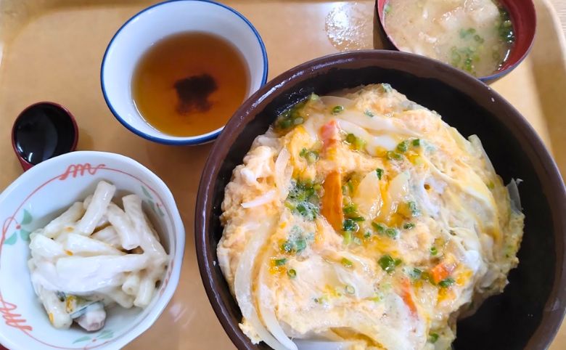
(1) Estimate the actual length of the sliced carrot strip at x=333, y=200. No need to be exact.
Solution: approximately 25 millimeters
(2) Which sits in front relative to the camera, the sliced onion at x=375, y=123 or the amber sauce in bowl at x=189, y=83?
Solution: the sliced onion
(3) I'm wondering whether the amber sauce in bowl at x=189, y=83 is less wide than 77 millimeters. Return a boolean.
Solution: true
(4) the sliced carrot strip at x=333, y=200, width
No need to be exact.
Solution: approximately 9 millimeters
